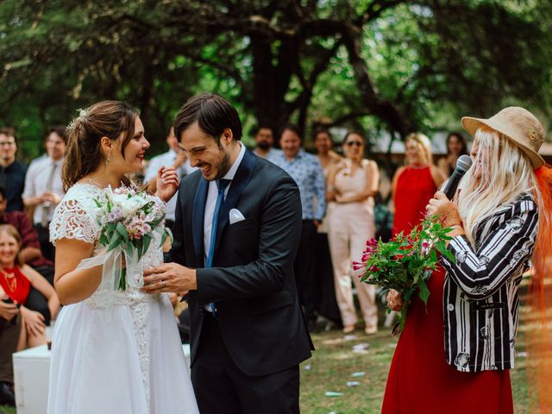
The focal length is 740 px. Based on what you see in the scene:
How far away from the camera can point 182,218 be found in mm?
3662

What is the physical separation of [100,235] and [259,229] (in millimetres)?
702

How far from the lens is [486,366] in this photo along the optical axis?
3217mm

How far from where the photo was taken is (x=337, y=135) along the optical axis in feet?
47.8

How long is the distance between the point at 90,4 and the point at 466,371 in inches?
296

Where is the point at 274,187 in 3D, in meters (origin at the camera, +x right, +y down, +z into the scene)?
(-0.01, -0.09, 3.32)

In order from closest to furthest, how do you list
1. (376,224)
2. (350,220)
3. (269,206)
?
(269,206)
(350,220)
(376,224)

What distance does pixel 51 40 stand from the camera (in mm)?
9234

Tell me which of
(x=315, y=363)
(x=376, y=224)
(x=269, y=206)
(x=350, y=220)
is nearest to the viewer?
(x=269, y=206)

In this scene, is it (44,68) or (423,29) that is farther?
(423,29)

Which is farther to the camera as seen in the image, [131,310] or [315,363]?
[315,363]

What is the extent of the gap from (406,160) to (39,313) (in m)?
4.89

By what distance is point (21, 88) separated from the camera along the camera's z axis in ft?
32.9

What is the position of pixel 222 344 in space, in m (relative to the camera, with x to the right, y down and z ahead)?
(-0.25, 0.64, 3.45)

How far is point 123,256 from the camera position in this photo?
3148 mm

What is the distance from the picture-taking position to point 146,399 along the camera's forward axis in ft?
10.6

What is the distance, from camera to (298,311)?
11.5 ft

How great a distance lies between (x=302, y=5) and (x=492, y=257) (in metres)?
8.63

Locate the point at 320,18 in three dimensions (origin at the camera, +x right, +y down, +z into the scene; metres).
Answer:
(0.68, -2.87, 11.19)

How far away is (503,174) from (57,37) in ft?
24.1

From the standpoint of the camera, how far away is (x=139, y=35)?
386 inches

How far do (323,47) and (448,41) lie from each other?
6.88ft

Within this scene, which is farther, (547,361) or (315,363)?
(315,363)
